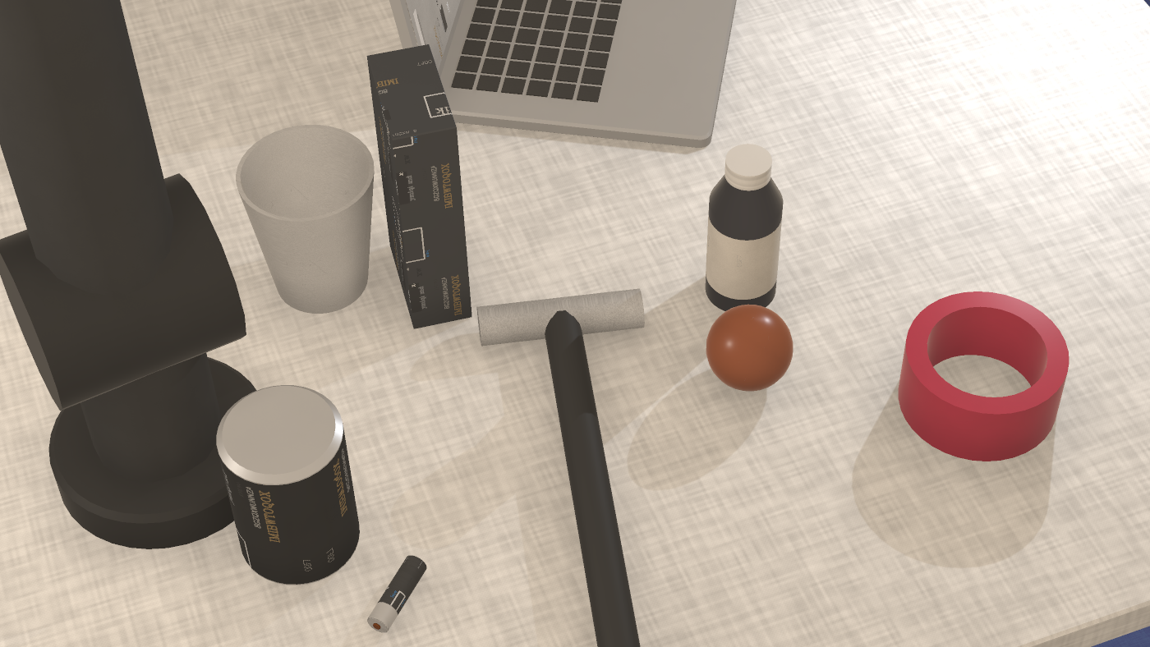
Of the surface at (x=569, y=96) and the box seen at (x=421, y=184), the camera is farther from the surface at (x=569, y=96).
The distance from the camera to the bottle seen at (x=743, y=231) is 1.34 meters.
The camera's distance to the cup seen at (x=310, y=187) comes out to 1.41 meters.
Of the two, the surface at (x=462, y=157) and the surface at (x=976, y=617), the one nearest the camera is the surface at (x=976, y=617).
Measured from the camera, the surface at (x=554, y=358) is 1.35 meters away.
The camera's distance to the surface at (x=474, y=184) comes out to 1.49 meters.
